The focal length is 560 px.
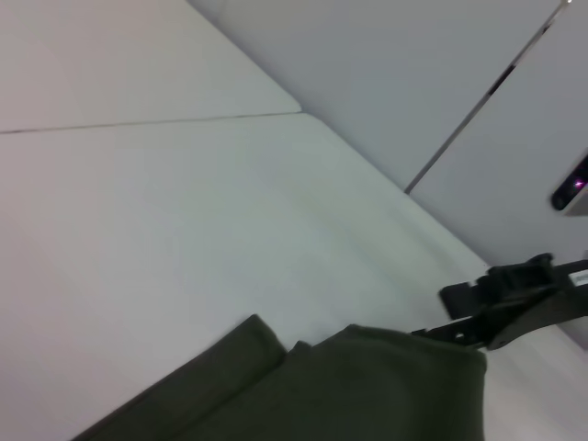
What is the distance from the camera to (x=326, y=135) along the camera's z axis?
74.9 cm

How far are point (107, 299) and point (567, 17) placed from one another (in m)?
0.573

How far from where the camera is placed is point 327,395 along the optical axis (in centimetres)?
35.4

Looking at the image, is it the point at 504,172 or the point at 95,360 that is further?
the point at 504,172

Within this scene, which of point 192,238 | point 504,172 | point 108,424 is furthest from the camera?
point 504,172

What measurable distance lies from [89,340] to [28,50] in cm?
30.6

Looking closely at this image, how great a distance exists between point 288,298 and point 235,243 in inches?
2.35

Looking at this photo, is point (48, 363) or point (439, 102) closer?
point (48, 363)

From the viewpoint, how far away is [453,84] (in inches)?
27.31

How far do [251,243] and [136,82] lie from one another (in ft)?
0.731

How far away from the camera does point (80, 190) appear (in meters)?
0.381

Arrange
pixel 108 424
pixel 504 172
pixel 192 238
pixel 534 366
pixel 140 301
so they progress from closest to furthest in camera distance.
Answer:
pixel 108 424 → pixel 140 301 → pixel 192 238 → pixel 534 366 → pixel 504 172

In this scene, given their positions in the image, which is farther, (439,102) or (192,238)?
(439,102)

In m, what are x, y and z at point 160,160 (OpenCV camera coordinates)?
(-0.106, -0.053, 0.467)

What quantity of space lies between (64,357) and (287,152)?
0.395 m

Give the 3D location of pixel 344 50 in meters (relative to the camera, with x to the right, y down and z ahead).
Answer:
(0.076, -0.232, 0.749)

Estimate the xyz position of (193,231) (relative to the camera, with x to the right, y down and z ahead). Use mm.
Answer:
(-70, 6, 417)

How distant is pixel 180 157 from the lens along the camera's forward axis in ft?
1.605

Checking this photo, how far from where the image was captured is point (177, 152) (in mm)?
493

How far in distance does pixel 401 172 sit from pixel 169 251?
443mm

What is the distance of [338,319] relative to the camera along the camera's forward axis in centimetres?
43.4

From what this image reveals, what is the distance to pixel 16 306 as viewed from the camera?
0.935 ft

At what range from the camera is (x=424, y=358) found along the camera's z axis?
1.366 feet
